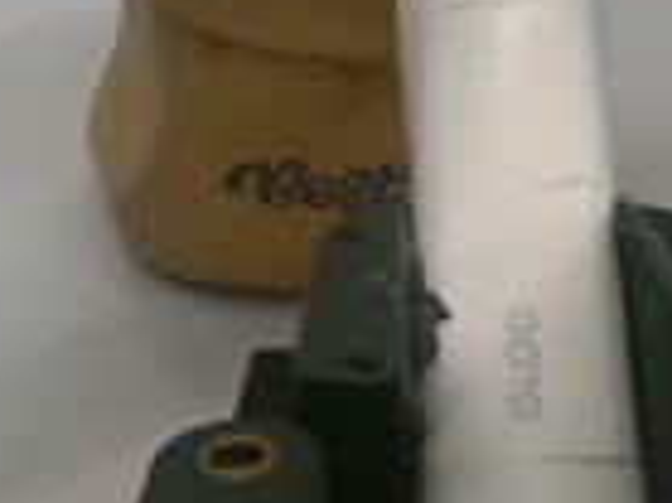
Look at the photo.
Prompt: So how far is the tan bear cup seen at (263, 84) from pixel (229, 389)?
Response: 0.058m.

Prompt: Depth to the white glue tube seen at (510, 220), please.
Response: 0.089m.

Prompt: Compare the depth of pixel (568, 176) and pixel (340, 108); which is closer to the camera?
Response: Pixel (568, 176).

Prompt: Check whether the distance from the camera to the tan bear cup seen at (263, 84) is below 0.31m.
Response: Yes.

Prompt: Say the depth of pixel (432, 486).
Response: 0.080m.

